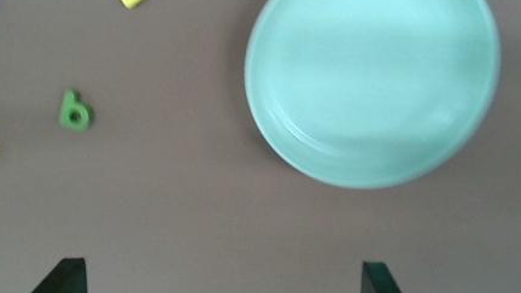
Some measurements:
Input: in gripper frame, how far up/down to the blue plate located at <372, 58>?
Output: up: 6.9 cm
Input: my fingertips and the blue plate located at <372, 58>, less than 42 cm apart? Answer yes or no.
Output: yes
